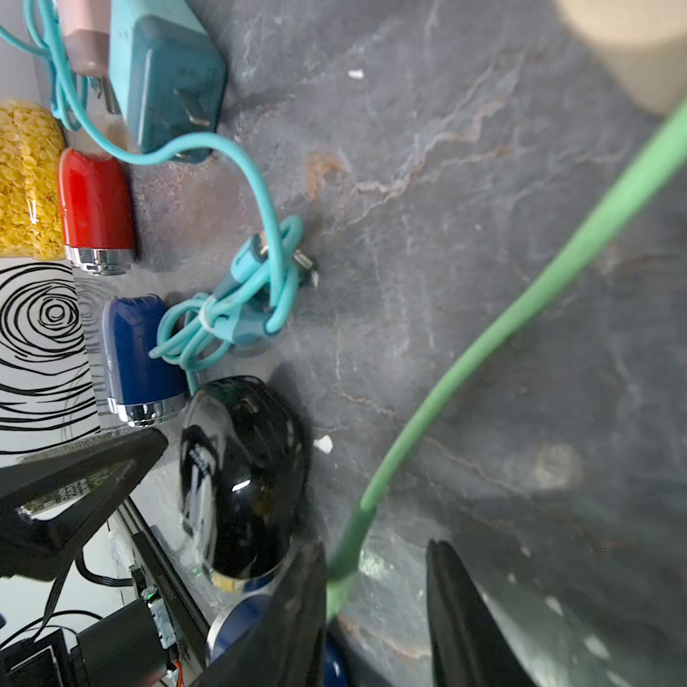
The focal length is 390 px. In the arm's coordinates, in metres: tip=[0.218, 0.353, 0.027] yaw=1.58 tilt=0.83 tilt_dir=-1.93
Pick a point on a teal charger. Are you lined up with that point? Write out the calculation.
Teal charger: pixel (167, 67)
Going straight down, the gripper lands at: (422, 527)
Error right in the picture ≈ -0.091 m
Error up in the picture ≈ 0.127 m
Picture right, in the arm's axes = (cos(yaw), sin(yaw)) = (cos(1.58), sin(1.58)) = (-0.009, 1.000)
Picture up, in the arm's axes = (-sin(yaw), cos(yaw)) = (-1.000, -0.009)
Move = error right * picture right + error up * picture up = -0.091 * (-0.009, 1.000) + 0.127 * (-1.000, -0.009) = (-0.126, -0.092) m
Target = tip + move = (0.218, 0.353) + (-0.126, -0.092) = (0.092, 0.261) m
Length of the move = sqrt((-0.126)^2 + (-0.092)^2) = 0.156 m
Lined up (within 0.02 m)? 0.156 >= 0.02, so no
